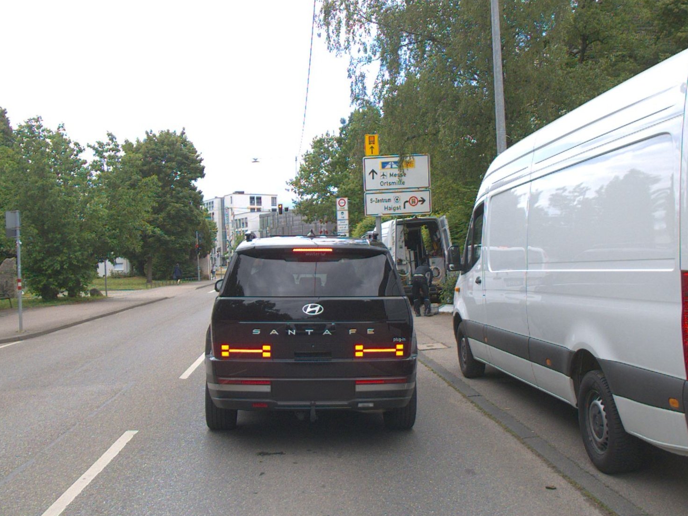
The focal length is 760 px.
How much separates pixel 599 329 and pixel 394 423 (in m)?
1.85

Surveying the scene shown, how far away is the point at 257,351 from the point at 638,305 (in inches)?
113

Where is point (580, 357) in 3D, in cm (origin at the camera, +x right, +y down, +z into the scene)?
(181, 72, 588)

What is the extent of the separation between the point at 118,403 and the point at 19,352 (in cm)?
774

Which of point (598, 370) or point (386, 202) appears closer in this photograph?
point (598, 370)

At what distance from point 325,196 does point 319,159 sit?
3.16 meters

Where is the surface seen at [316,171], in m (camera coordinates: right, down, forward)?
(-2.24, -6.74, 62.13)

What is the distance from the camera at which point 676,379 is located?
439 centimetres

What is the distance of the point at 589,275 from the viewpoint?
219 inches

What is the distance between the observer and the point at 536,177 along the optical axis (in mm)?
6897

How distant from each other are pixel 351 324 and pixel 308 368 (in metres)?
0.48

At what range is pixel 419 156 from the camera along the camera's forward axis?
23.0 meters

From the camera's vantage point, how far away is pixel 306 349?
20.0 ft

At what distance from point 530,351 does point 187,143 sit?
2217 inches

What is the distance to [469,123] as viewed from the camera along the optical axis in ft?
66.3

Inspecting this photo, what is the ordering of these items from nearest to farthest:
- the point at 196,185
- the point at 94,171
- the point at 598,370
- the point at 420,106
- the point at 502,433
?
the point at 598,370, the point at 502,433, the point at 420,106, the point at 94,171, the point at 196,185

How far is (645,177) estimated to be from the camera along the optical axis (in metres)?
4.77

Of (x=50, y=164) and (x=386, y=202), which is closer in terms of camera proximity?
(x=386, y=202)

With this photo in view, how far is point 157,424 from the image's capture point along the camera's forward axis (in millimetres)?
6965

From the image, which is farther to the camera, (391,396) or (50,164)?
(50,164)

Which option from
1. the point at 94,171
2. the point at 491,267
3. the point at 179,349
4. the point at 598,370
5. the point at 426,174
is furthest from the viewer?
the point at 94,171

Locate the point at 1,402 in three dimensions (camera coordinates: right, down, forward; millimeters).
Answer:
(-3939, 1582, 8592)

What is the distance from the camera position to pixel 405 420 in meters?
6.55
